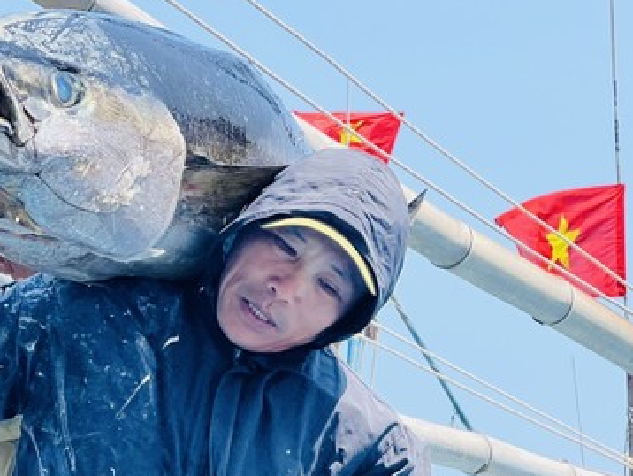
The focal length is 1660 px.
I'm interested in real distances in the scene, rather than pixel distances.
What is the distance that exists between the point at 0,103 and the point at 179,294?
1.65 ft

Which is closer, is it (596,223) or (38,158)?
(38,158)

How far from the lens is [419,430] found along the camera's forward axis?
6.79 meters

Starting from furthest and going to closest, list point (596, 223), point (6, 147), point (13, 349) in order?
point (596, 223) > point (13, 349) > point (6, 147)

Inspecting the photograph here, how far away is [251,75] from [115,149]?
471 mm

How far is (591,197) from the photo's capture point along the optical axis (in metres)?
18.5

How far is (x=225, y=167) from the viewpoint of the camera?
2404 millimetres

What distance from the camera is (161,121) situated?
2.24m

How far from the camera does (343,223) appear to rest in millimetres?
2309

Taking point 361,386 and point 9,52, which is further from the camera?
point 361,386

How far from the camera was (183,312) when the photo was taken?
241 cm

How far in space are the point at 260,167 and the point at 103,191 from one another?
0.39 m

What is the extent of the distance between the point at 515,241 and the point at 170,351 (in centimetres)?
554

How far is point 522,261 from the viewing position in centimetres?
738

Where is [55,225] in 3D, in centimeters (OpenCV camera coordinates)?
(-34, -2, 212)

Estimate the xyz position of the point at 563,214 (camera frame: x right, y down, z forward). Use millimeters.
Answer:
(2712, -248, 18480)

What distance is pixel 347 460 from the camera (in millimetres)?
2425

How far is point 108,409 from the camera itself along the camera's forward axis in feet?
7.49

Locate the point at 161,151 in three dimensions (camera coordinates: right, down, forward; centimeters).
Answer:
(-21, -12, 223)

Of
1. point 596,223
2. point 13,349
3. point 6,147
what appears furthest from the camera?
point 596,223

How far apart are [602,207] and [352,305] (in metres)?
16.4

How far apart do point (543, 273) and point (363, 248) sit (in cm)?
523

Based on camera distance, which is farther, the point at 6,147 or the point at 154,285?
the point at 154,285
